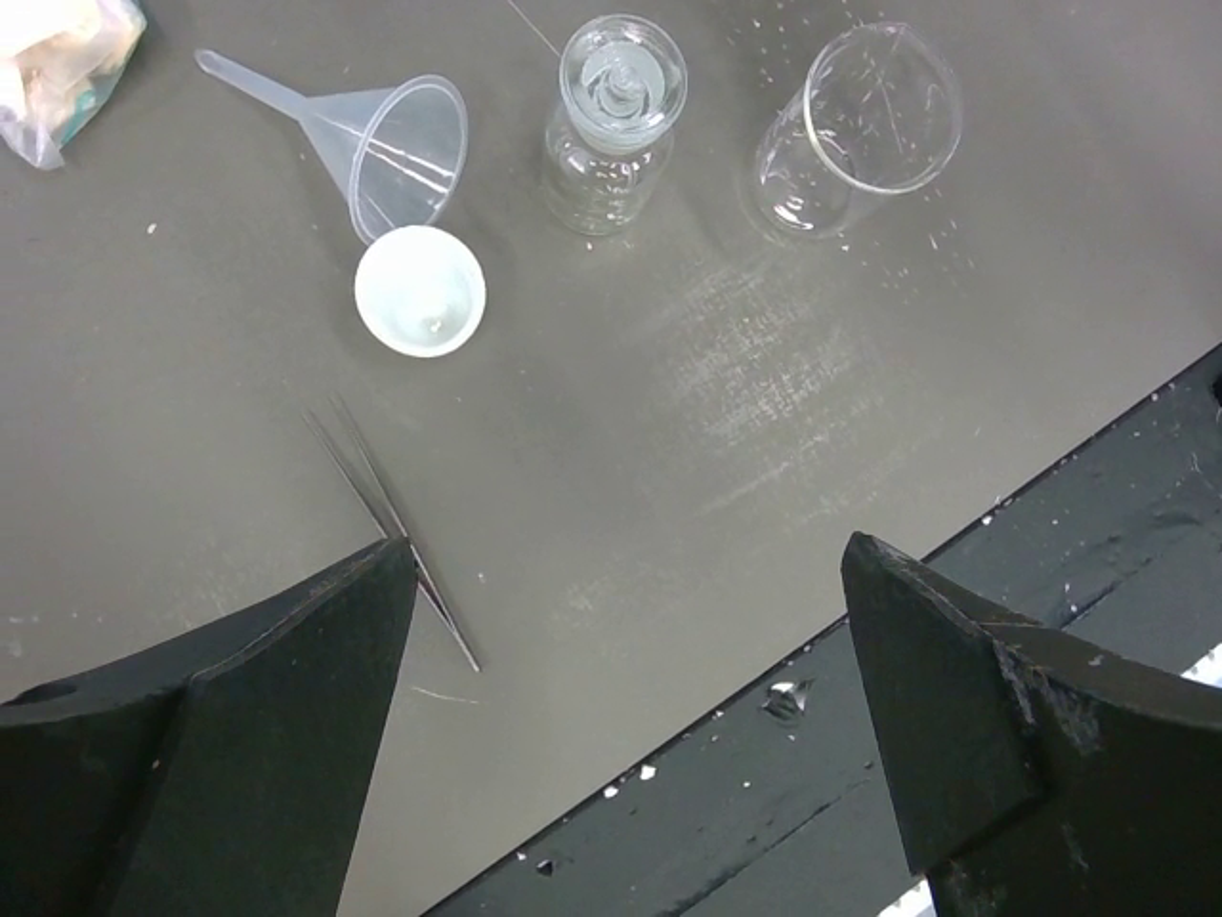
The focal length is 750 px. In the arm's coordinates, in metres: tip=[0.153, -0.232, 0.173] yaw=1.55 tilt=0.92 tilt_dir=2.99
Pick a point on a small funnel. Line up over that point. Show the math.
Small funnel: pixel (392, 144)
Spot straight below the gripper: (569, 520)
Gap right in the image ≈ -0.068 m
Gap up in the image ≈ 0.143 m
Image right, in the arm's axes = (cos(yaw), sin(yaw)) = (cos(1.55), sin(1.55)) = (0.021, 1.000)
Image up, in the arm's axes = (-sin(yaw), cos(yaw)) = (-1.000, 0.021)
Move = gap right · image right + gap up · image up = -0.068 · (0.021, 1.000) + 0.143 · (-1.000, 0.021) = (-0.144, -0.065) m
Goal = tip + move = (0.153, -0.232) + (-0.144, -0.065) = (0.009, -0.297) m
Length of the move = √((-0.144)² + (-0.065)²) = 0.158 m
Lined up before the move (within 0.02 m)? 0.158 ≥ 0.02, so no
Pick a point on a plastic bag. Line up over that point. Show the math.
Plastic bag: pixel (65, 48)
Spot straight below the gripper: (569, 520)
Gap right in the image ≈ -0.174 m
Gap up in the image ≈ 0.164 m
Image right, in the arm's axes = (cos(yaw), sin(yaw)) = (cos(1.55), sin(1.55)) = (0.021, 1.000)
Image up, in the arm's axes = (-sin(yaw), cos(yaw)) = (-1.000, 0.021)
Move = gap right · image right + gap up · image up = -0.174 · (0.021, 1.000) + 0.164 · (-1.000, 0.021) = (-0.168, -0.171) m
Goal = tip + move = (0.153, -0.232) + (-0.168, -0.171) = (-0.015, -0.403) m
Length of the move = √((-0.168)² + (-0.171)²) = 0.240 m
Lined up before the move (within 0.02 m)? 0.240 ≥ 0.02, so no
